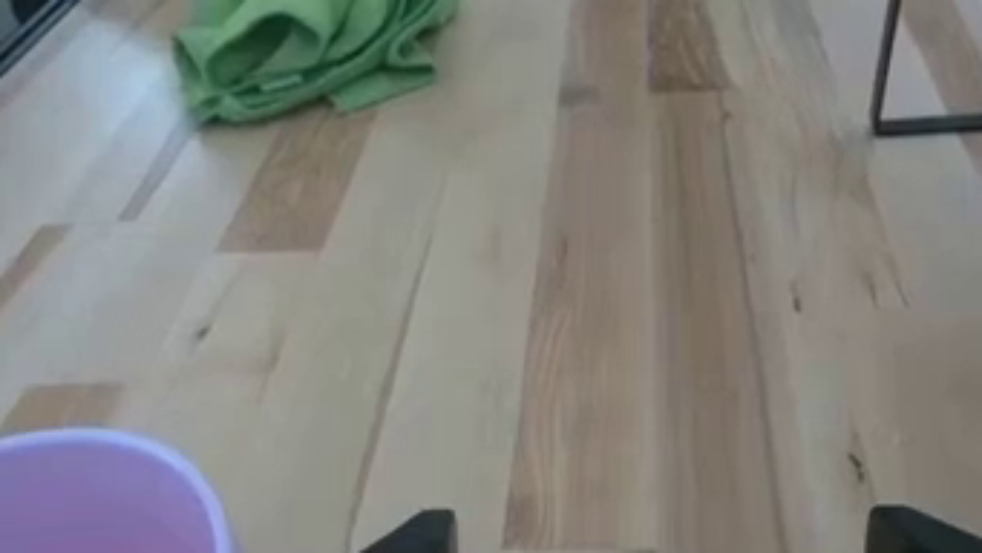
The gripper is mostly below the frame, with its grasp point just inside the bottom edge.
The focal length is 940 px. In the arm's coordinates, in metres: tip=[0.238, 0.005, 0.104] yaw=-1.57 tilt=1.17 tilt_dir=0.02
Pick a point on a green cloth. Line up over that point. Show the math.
Green cloth: pixel (312, 18)
Spot straight below the gripper: below the picture
Error right in the picture ≈ -0.140 m
Error up in the picture ≈ 0.375 m
Picture right, in the arm's axes = (cos(yaw), sin(yaw)) = (cos(-1.57), sin(-1.57)) = (0.001, -1.000)
Picture up, in the arm's axes = (-sin(yaw), cos(yaw)) = (1.000, 0.001)
Move = error right × picture right + error up × picture up = -0.140 × (0.001, -1.000) + 0.375 × (1.000, 0.001) = (0.375, 0.140) m
Target = tip + move = (0.238, 0.005) + (0.375, 0.140) = (0.613, 0.145) m
Distance to move = √(0.375² + 0.140²) = 0.400 m
Lined up to begin with (within 0.02 m)? 0.400 ≥ 0.02, so no
